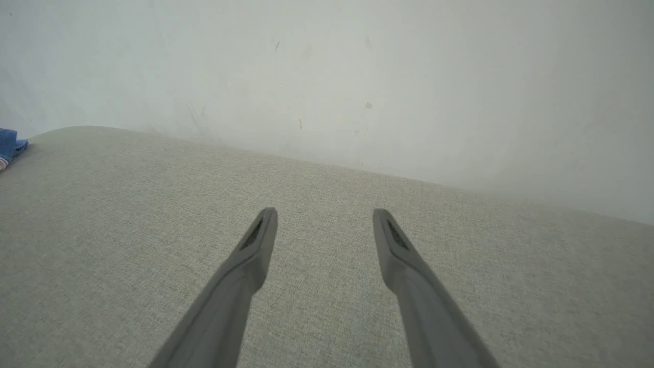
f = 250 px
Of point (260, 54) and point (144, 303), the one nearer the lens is point (144, 303).
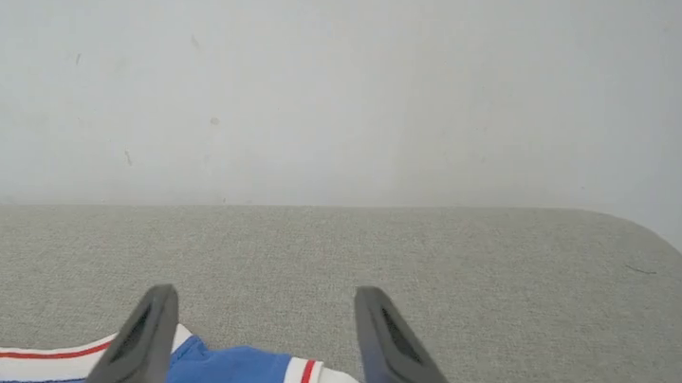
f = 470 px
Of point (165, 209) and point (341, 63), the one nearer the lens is point (165, 209).
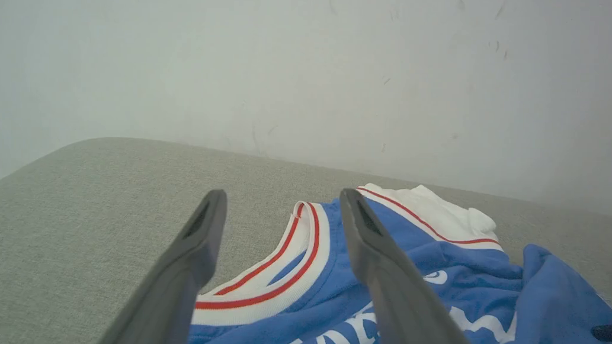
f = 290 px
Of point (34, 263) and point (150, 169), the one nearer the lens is point (34, 263).
